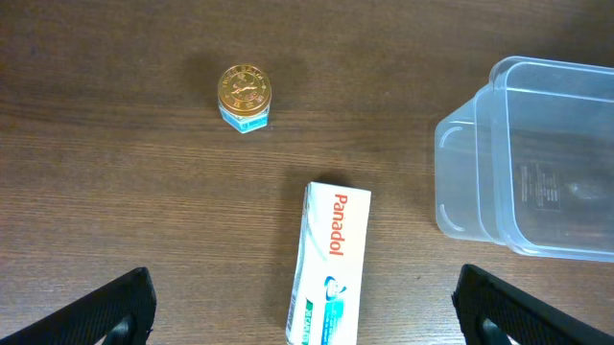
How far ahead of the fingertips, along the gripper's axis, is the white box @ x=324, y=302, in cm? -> Around 9.5 cm.
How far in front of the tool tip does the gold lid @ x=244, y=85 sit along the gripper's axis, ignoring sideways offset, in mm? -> Around 166 mm.
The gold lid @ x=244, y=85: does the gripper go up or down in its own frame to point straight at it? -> Up.
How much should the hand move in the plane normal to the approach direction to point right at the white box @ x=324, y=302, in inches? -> 0.5 in right, 4.6 in down.
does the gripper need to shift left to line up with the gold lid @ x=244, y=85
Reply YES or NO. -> YES.
